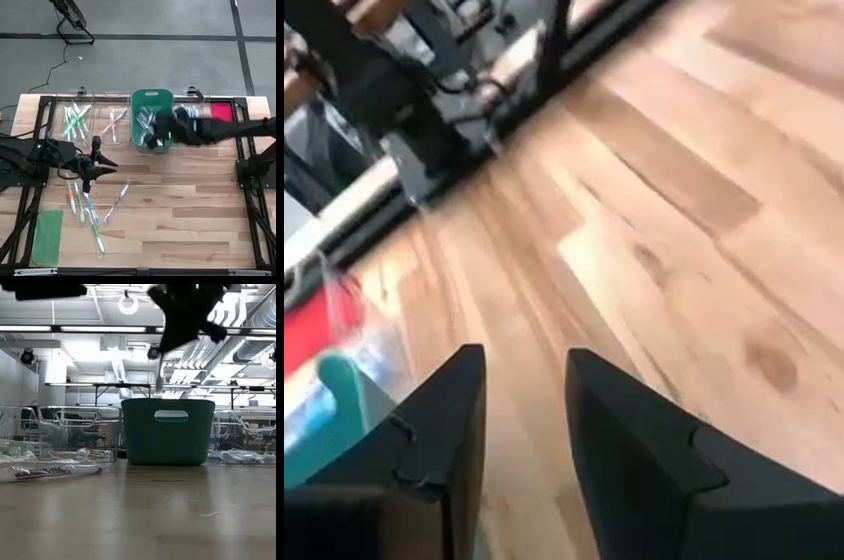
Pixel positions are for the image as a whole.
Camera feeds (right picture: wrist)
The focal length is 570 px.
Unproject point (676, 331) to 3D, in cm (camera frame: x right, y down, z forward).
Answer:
(7.2, 3.4, 38.9)

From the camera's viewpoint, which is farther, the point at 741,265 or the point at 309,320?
the point at 309,320

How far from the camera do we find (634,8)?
63.3 cm

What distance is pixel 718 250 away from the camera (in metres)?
0.409

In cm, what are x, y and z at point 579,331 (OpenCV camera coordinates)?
(1.0, 3.8, 43.0)

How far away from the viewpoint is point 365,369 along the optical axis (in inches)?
20.47

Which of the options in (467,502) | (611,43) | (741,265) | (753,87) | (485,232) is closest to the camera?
(467,502)

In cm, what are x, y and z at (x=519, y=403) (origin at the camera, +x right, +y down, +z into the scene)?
(-3.3, 9.1, 41.9)

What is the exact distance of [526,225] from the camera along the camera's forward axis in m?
0.538

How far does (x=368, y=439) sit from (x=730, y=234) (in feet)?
1.233

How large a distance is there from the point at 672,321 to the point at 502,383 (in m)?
0.137

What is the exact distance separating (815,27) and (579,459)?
1.640 feet

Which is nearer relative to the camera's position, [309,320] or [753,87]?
[753,87]

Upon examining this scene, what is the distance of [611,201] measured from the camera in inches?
19.56

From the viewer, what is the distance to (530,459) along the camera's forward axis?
0.385 meters

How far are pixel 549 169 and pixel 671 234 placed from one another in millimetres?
180

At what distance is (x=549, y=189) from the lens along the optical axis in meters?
0.554

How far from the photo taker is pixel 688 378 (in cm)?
36.3

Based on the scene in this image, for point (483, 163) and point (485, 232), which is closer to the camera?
point (485, 232)

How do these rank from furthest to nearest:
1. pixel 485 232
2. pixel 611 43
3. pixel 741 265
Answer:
pixel 611 43 → pixel 485 232 → pixel 741 265

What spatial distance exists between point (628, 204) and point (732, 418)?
20.8cm

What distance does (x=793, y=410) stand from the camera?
0.322m

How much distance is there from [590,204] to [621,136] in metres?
0.080
